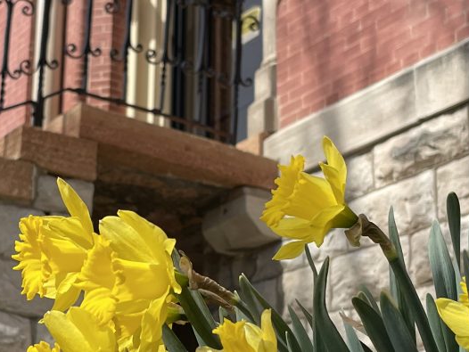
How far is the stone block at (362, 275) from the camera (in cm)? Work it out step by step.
Endpoints: (354, 249), (354, 314)
Actual span ≈ 28.0 cm
Span in the image = 314 - 249 = 65 px
Focal length ≈ 1040 px
Distance = focal length × actual span / span in the image = 1040 × 28.0 / 65 = 448.0 cm
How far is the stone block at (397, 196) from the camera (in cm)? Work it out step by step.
Endpoints: (349, 205), (433, 173)
Actual span ≈ 37.0 cm
Span in the image = √((433 - 349)² + (205 - 173)²) = 90 px
Distance = focal length × actual span / span in the image = 1040 × 37.0 / 90 = 427.6 cm
